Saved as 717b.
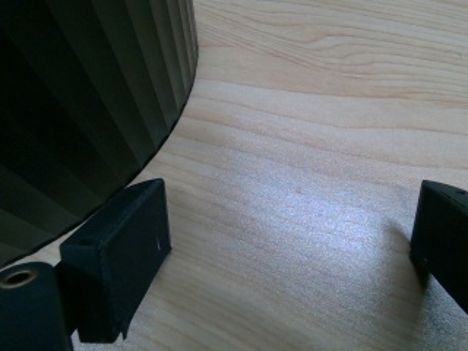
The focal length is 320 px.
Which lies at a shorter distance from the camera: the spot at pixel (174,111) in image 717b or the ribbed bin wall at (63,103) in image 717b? The ribbed bin wall at (63,103) in image 717b, I think.
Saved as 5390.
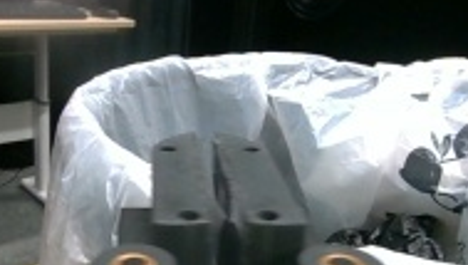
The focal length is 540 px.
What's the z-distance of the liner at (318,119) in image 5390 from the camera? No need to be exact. That's 28 cm.
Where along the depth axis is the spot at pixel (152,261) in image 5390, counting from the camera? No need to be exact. Its depth is about 7 cm.
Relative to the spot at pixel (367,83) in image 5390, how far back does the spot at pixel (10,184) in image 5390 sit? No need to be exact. About 176 cm further away.
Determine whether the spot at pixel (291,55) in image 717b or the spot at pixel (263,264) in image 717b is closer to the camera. Pretty sure it's the spot at pixel (263,264) in image 717b.
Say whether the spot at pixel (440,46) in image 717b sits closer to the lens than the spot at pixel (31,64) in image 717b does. no
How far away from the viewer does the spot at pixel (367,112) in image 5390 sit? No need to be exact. 28 cm or so.
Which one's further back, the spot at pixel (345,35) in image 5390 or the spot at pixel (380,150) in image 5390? I'd go with the spot at pixel (345,35) in image 5390.
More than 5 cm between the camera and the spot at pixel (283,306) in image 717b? yes
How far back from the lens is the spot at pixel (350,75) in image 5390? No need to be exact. Roughly 30 cm from the viewpoint.
